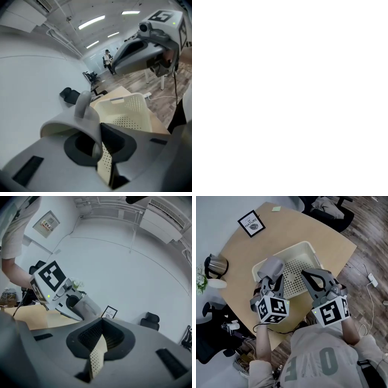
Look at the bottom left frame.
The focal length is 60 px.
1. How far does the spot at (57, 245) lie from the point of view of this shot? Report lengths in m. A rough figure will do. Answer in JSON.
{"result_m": 1.11}
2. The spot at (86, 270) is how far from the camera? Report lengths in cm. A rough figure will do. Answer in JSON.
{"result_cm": 106}
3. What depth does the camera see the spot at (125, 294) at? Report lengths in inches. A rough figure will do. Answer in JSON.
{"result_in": 36}
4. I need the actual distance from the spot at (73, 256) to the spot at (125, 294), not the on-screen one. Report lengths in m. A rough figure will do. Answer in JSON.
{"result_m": 1.38}
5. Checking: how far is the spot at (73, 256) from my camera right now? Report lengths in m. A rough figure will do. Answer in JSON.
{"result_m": 1.14}
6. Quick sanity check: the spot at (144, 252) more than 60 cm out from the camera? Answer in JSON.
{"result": true}
